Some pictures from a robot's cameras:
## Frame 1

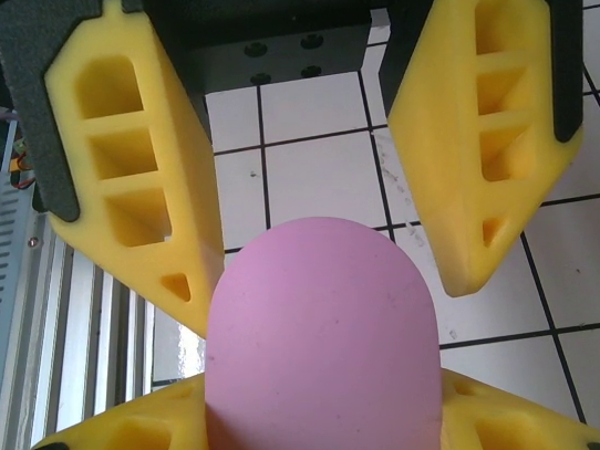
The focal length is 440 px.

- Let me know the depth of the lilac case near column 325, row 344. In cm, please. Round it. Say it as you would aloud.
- seven centimetres
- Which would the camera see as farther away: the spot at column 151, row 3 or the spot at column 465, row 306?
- the spot at column 465, row 306
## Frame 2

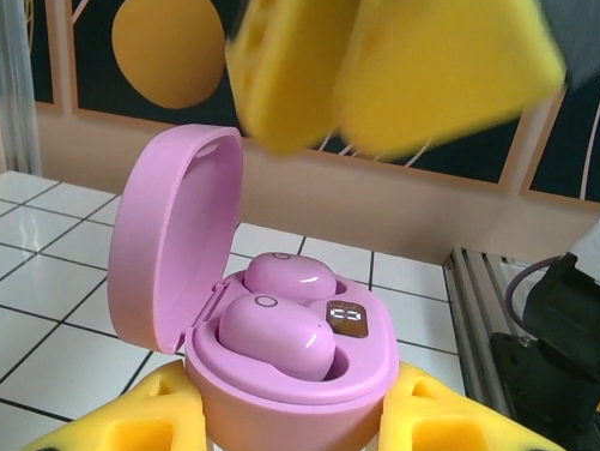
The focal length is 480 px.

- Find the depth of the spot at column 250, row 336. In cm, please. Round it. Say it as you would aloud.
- eight centimetres
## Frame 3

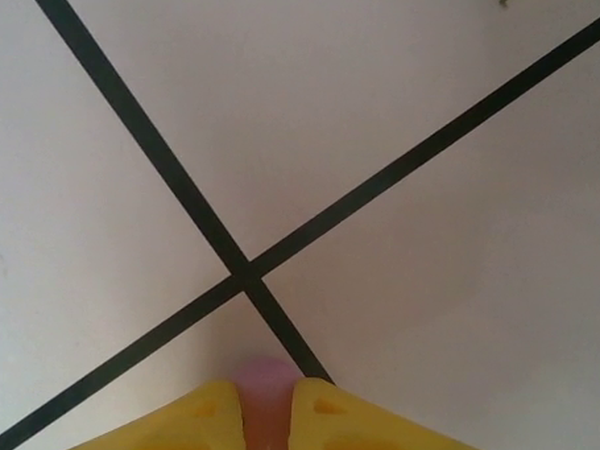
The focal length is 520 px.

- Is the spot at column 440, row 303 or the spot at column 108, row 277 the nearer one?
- the spot at column 108, row 277
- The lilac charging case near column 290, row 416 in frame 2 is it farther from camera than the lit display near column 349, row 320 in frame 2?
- no
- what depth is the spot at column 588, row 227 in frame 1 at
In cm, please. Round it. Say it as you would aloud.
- thirty-three centimetres
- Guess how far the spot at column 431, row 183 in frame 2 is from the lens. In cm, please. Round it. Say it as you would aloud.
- seventy-one centimetres
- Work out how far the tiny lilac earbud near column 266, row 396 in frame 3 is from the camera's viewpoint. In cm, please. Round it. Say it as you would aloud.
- ten centimetres
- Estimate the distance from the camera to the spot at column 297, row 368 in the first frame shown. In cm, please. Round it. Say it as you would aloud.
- seven centimetres
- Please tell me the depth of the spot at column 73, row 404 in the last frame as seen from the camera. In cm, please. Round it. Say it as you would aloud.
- nine centimetres
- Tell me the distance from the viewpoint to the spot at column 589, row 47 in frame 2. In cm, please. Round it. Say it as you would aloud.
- nine centimetres
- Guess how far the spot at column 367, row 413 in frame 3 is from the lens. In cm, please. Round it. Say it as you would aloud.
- eight centimetres
